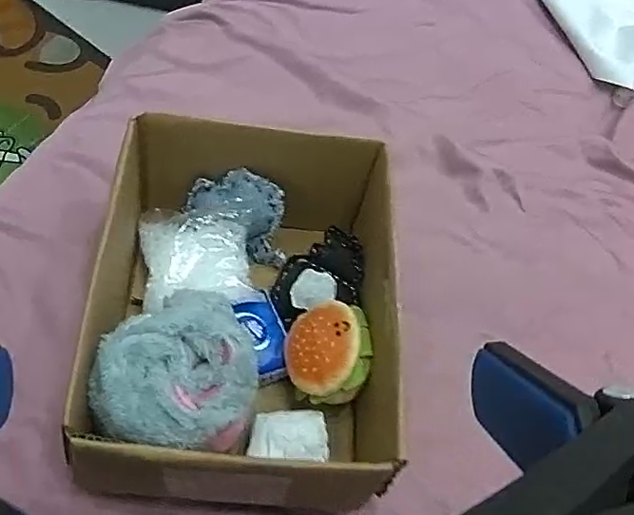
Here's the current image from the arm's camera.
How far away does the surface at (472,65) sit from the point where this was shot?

Maybe 60.3 centimetres.

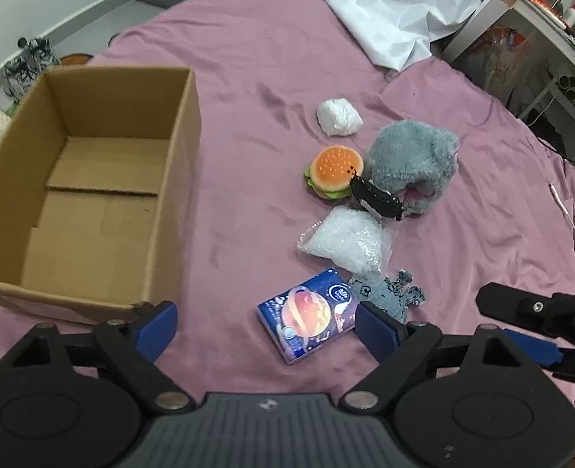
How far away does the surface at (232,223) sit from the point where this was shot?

Maybe 28.1 centimetres.

